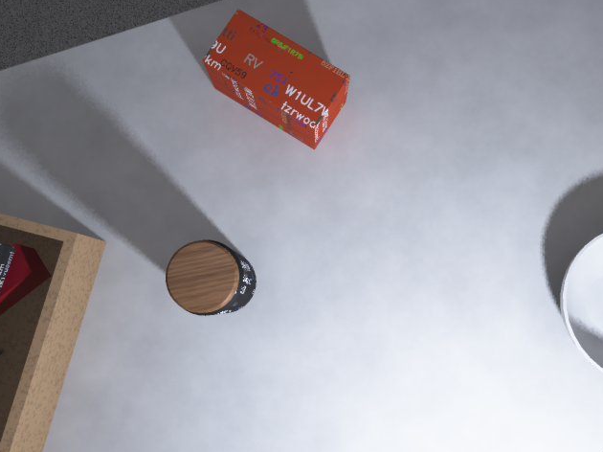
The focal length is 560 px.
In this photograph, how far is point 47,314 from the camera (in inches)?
20.39

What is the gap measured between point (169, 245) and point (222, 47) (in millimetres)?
212

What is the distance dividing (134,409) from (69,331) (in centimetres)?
10.4

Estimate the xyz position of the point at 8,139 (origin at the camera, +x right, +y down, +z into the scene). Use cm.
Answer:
(-32.5, -9.6, 61.9)

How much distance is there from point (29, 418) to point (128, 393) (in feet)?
0.310

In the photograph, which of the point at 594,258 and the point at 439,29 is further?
the point at 439,29

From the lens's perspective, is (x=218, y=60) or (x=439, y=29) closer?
(x=218, y=60)

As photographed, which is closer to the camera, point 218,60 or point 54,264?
point 218,60

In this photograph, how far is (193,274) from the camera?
0.457 meters

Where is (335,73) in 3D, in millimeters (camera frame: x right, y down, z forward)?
(33, -149, 545)

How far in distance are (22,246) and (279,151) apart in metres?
0.278

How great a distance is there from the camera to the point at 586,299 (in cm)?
58.1

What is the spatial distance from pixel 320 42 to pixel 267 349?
34.1cm

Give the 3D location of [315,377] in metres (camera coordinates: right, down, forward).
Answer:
(0.014, 0.157, 0.579)

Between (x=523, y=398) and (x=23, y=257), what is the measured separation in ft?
1.700

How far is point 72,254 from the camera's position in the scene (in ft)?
1.731

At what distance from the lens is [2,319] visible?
1.935ft

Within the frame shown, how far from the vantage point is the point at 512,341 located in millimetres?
580

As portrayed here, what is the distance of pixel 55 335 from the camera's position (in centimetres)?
53.5

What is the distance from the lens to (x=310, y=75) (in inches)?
21.45

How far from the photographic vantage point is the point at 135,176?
0.611m
